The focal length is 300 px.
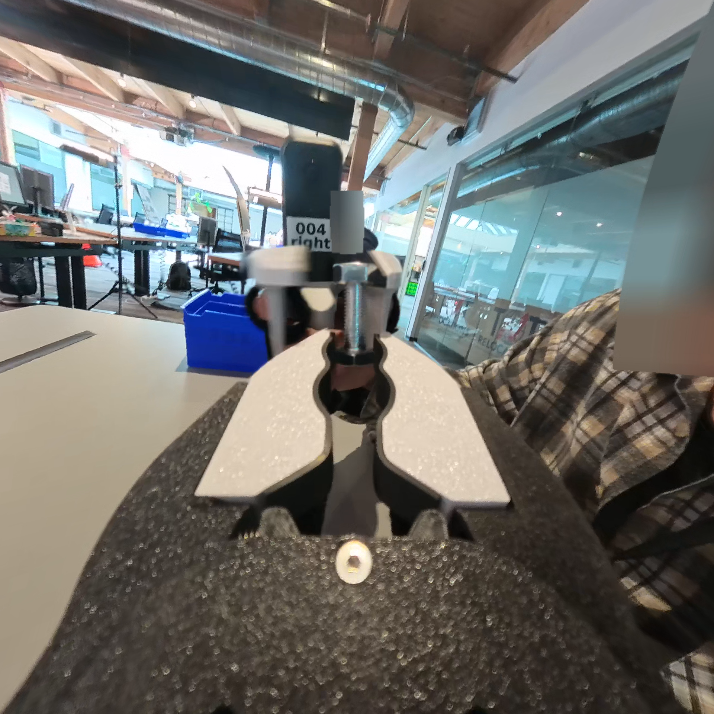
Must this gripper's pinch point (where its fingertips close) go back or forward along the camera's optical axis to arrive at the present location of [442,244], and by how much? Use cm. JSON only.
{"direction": "forward", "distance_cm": 404.5}

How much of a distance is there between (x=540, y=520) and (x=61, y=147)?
11.597 ft

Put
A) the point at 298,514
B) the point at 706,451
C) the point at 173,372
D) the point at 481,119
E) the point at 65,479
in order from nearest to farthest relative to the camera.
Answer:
1. the point at 298,514
2. the point at 706,451
3. the point at 65,479
4. the point at 173,372
5. the point at 481,119

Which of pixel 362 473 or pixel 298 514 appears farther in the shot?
pixel 362 473

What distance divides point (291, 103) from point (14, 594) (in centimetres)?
470.7

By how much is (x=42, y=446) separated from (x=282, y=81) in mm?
4580

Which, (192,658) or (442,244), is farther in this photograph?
(442,244)

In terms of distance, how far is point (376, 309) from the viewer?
157 millimetres

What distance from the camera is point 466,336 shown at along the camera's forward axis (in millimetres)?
3564

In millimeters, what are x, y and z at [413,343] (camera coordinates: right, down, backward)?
(846, -209, -4499)

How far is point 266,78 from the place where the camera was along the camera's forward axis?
134.75 inches

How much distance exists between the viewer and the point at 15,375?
0.381 m

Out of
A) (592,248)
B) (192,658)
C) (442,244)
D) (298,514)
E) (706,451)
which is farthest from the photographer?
(442,244)

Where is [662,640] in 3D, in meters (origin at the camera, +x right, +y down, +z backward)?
(0.217, 0.201, -0.213)

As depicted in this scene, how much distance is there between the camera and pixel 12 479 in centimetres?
24.4

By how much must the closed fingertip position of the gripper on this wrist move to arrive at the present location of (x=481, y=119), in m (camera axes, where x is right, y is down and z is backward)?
(1.397, -2.660, -3.219)

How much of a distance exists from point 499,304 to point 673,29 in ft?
6.492

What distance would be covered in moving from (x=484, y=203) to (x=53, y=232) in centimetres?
405.4

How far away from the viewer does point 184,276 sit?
14.662 feet

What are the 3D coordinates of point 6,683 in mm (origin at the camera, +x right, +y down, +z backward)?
(-167, 156, -143)

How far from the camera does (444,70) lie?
327.3cm

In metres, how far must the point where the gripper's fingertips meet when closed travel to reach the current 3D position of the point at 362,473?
0.243

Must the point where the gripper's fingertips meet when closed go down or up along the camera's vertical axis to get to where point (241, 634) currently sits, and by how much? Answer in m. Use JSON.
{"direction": "down", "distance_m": 0.048}

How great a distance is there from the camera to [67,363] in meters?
0.438

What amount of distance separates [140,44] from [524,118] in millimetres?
4032

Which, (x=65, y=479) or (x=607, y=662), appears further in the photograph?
(x=65, y=479)

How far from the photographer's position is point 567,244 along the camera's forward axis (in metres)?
2.606
